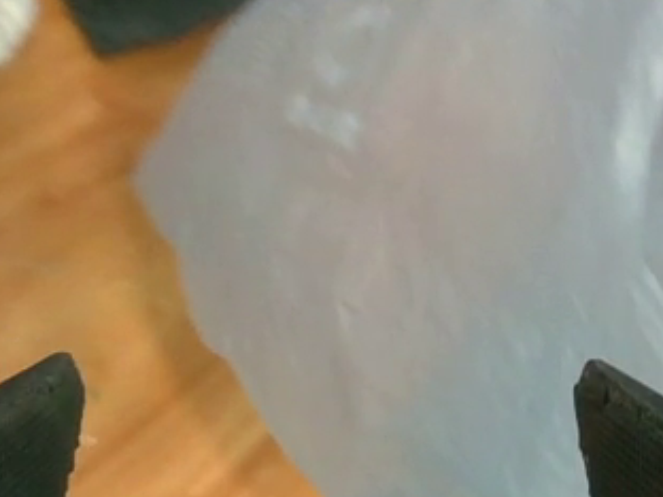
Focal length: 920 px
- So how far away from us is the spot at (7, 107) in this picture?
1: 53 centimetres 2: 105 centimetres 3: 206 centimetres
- 1: 53 centimetres
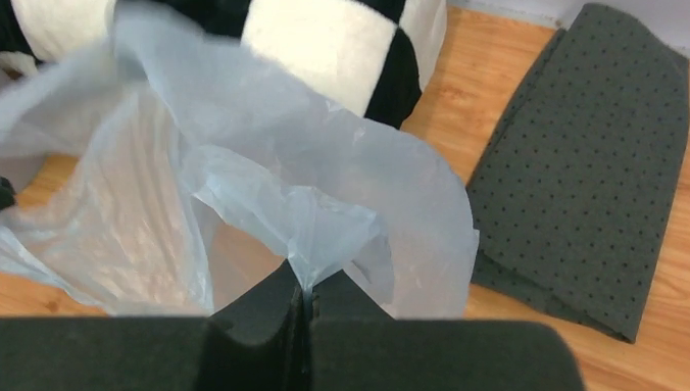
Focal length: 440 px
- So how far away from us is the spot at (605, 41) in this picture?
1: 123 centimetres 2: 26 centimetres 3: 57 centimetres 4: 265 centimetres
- 3: 57 centimetres
